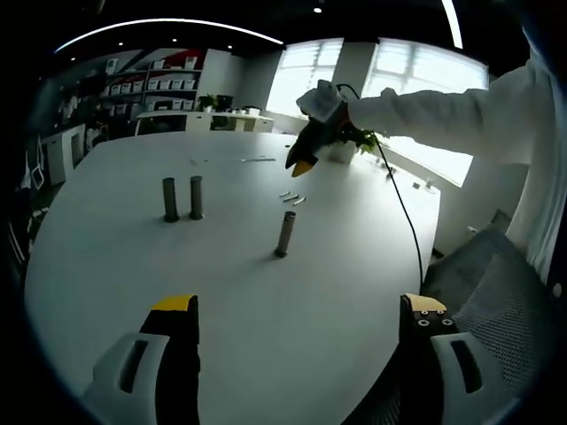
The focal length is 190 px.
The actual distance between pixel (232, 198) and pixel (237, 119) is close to 12ft.
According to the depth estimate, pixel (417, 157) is 6ft from the camera.
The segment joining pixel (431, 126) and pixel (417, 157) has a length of 8ft.
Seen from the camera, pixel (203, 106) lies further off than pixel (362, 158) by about 4ft.
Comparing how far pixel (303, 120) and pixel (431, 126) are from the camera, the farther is pixel (303, 120).
